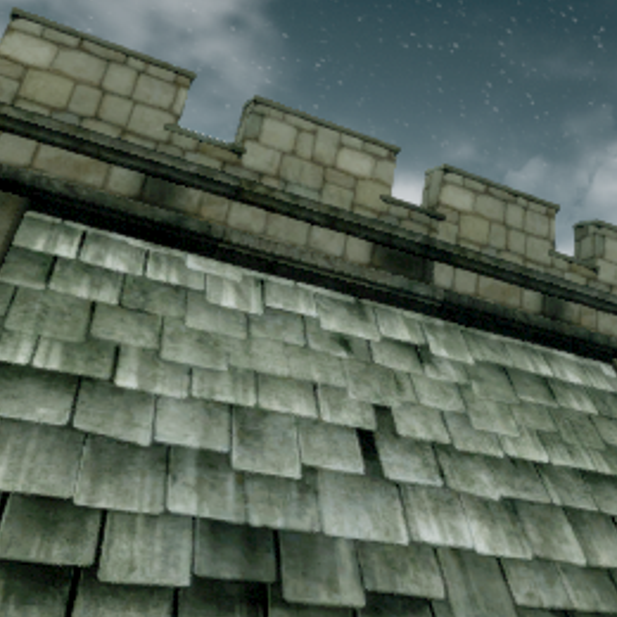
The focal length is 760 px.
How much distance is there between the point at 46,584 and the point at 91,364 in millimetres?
2166

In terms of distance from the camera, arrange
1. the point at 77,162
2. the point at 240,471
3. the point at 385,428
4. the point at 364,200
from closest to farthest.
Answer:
the point at 240,471 → the point at 385,428 → the point at 77,162 → the point at 364,200

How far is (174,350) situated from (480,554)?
364 centimetres

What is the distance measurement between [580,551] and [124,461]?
4.72 meters

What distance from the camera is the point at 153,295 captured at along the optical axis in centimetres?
892

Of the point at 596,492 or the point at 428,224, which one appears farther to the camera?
the point at 428,224

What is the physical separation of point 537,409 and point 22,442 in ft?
20.1

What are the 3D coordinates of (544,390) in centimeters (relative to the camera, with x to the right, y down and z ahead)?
(328, 110, 1053)

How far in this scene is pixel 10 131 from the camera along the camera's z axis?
9030mm

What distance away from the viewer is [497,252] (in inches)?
442

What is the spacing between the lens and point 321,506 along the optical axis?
24.8 feet

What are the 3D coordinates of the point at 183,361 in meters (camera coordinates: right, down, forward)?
(-1.18, 0.46, 8.31)

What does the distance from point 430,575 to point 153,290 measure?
4.14 meters

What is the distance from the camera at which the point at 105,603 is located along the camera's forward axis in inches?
244

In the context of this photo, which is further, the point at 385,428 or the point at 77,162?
the point at 77,162

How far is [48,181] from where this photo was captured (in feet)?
30.0

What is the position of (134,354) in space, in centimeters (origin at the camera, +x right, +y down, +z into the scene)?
(-163, 36, 814)

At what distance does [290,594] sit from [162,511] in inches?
48.1

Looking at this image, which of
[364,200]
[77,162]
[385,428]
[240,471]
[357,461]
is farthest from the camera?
[364,200]

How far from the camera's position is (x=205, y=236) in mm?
9697

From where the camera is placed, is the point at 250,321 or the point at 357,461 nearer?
the point at 357,461

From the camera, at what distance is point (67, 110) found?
9343mm

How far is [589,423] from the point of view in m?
10.3
